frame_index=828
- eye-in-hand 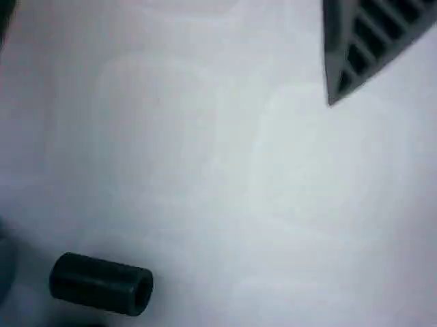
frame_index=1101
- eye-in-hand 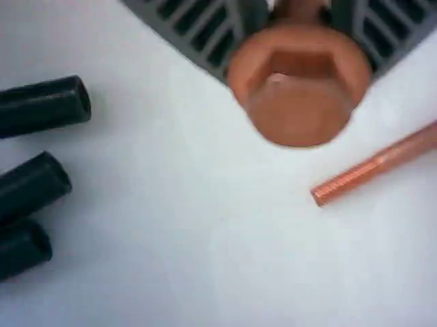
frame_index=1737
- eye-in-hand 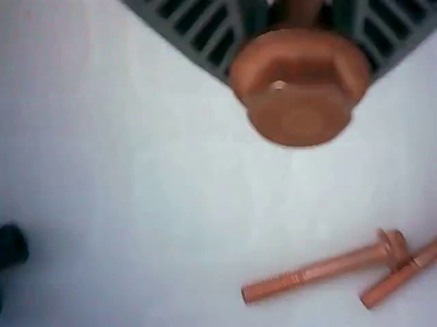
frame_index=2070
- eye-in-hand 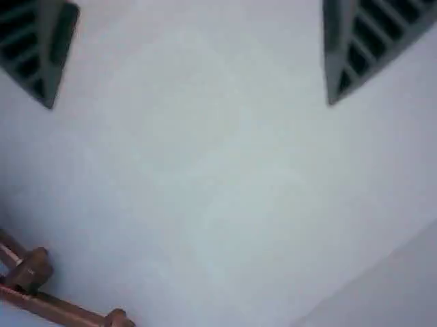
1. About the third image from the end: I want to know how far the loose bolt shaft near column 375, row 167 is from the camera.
24.9 centimetres
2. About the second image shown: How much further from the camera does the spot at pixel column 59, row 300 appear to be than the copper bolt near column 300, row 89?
20.5 centimetres
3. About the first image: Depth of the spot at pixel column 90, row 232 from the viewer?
21.6 centimetres
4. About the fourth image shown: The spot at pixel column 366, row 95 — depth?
27.4 centimetres
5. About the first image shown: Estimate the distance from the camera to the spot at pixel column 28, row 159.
21.0 centimetres
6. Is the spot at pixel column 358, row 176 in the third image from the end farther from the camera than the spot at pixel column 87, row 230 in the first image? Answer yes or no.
yes
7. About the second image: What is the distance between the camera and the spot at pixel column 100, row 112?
25.4 centimetres
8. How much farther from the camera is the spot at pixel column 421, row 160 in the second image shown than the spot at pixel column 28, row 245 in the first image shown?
4.4 centimetres
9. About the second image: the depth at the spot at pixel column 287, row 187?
25.7 centimetres
